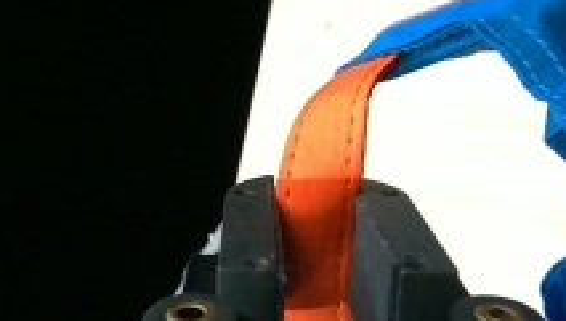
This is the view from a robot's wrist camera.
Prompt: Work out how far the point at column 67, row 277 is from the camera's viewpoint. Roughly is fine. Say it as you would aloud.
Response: one hundred twenty-three centimetres

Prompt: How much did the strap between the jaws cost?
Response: I can't tell what the strap cost from a photo.

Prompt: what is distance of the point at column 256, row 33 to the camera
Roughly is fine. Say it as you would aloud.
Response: one hundred forty-six centimetres

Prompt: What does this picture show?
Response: A dark gripper has an orange stitched strap between its jaws, with the strap leading up to blue fabric over a pale surface, and a black area on the left.

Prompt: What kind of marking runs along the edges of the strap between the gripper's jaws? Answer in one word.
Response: Stitching

